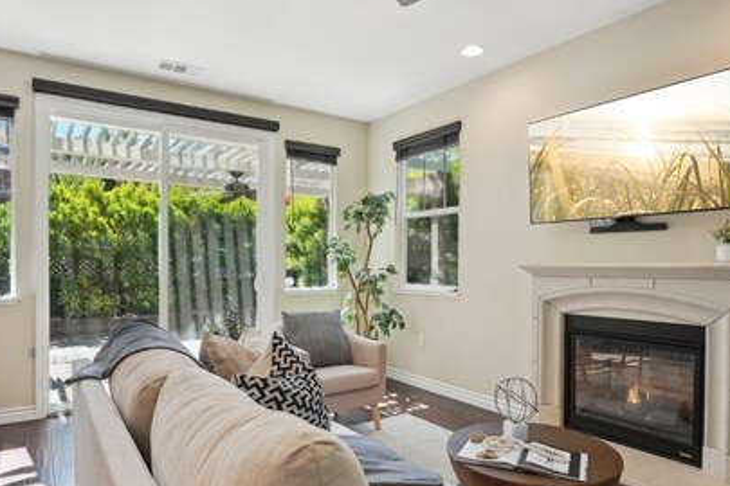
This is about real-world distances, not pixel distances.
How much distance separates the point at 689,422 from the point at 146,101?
4.46 metres

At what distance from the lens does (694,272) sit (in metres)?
2.62

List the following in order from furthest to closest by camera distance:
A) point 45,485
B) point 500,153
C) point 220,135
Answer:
point 220,135
point 500,153
point 45,485

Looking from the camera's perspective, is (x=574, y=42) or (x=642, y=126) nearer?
(x=642, y=126)

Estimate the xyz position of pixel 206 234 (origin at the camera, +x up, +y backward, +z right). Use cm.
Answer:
(6, -454, -141)

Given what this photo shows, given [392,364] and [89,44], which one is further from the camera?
[392,364]

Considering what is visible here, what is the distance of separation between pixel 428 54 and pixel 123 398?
10.4ft

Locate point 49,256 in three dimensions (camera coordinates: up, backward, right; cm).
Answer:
(-11, -386, -237)

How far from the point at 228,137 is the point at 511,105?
253 centimetres

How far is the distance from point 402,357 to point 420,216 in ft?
4.59

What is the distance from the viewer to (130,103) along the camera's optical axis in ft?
13.6

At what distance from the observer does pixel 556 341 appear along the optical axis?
133 inches

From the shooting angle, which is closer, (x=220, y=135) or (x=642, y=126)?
(x=642, y=126)

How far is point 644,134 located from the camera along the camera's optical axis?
288cm

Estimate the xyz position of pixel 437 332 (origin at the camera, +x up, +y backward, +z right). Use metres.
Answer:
(-0.82, -4.49, 0.66)

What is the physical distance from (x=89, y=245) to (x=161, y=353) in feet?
9.05

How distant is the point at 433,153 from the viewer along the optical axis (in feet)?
15.4

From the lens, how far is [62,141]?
157 inches

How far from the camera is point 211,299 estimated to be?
453 cm

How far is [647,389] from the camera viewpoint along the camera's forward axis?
116 inches

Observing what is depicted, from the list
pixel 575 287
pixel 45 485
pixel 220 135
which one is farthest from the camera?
pixel 220 135

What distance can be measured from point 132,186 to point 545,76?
3363mm

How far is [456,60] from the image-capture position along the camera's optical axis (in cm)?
386
